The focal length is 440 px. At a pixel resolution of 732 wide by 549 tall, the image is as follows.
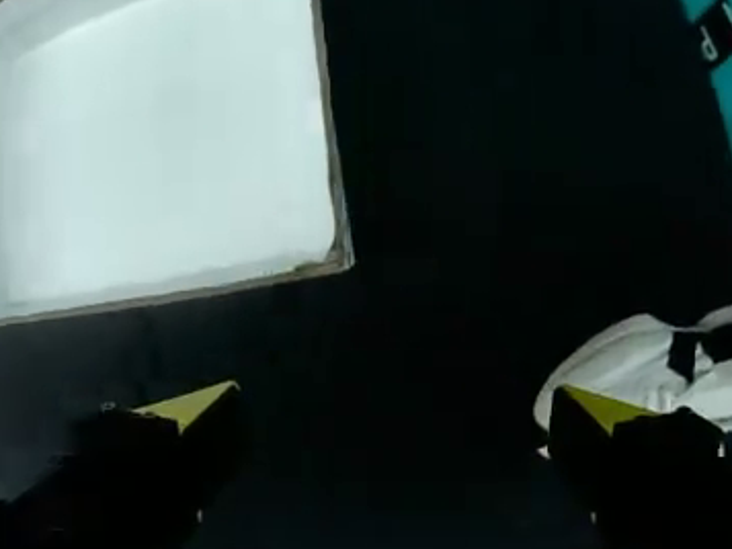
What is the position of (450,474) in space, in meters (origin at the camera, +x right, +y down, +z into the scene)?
(0.069, 0.175, 0.343)

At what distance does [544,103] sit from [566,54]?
5.8 centimetres

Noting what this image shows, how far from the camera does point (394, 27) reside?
1.058 ft

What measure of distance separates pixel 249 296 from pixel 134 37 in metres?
0.271

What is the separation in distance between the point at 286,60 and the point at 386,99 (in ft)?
0.302

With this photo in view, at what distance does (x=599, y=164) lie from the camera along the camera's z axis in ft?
1.064

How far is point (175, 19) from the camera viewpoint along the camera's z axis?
1.061 feet

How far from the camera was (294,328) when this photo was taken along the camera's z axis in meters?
0.338

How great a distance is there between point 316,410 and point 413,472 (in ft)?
0.322

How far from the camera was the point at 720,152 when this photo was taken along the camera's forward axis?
319 millimetres

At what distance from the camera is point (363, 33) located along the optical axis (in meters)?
0.324

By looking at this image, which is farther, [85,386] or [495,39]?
[85,386]

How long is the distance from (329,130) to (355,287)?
5.42 inches

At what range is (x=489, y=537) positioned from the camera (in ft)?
1.140

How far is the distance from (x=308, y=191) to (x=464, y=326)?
6.37 inches

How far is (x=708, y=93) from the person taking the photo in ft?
1.035

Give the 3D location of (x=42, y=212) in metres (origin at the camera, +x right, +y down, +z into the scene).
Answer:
(-0.323, -0.051, 0.338)

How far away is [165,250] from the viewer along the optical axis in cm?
33.6

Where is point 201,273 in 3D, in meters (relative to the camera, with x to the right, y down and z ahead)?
(-0.134, 0.001, 0.337)
